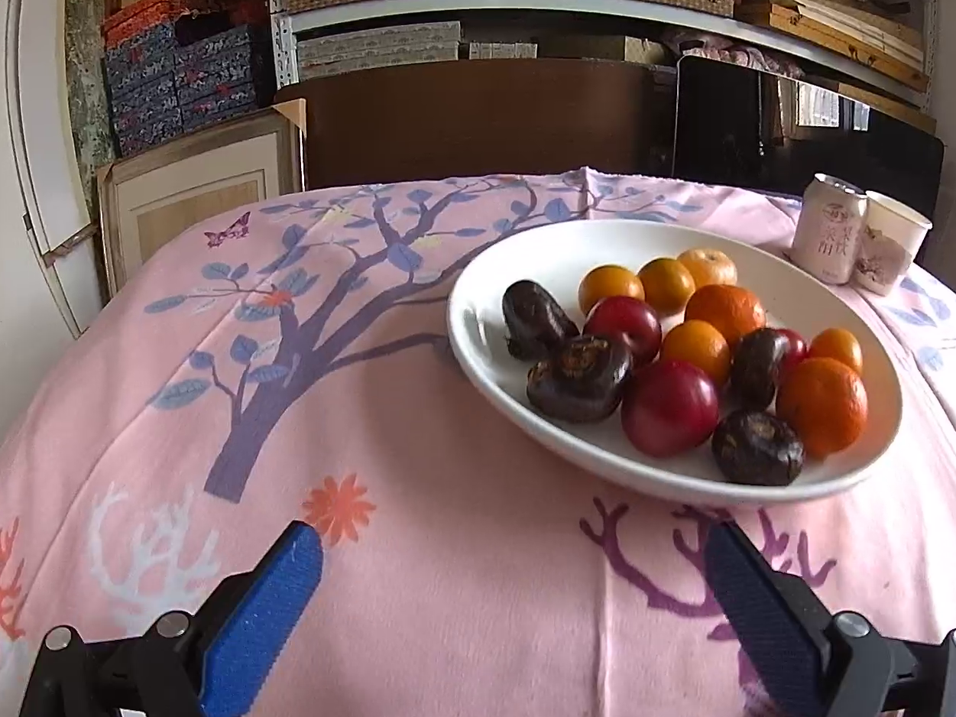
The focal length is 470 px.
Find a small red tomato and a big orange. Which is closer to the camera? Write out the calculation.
Small red tomato: at (630, 319), depth ≈ 21.3 cm
Big orange: at (821, 398), depth ≈ 17.1 cm
Depths: 17.1 < 21.3
Closer to the camera: big orange
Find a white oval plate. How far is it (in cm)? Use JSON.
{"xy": [554, 257], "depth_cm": 30.3}
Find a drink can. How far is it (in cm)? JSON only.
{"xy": [834, 205], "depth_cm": 30.5}
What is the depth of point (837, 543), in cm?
16.2
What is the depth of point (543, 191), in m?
0.446
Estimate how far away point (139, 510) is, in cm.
16.6
